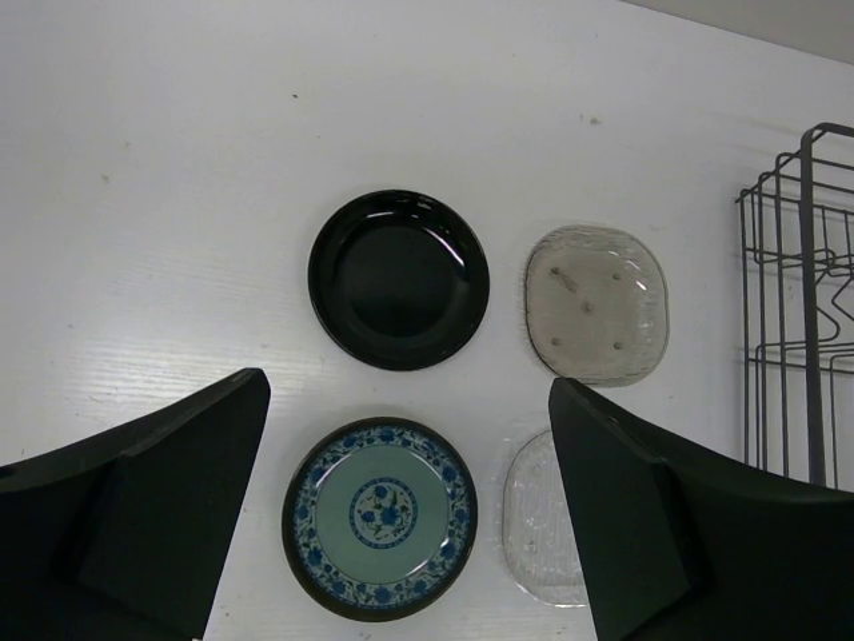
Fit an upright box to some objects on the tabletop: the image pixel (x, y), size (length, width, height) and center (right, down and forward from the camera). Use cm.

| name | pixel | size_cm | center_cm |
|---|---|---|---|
| black plate | [398, 279] | [14.5, 14.5, 1.6] | [-2.2, -3.4, 43.6] |

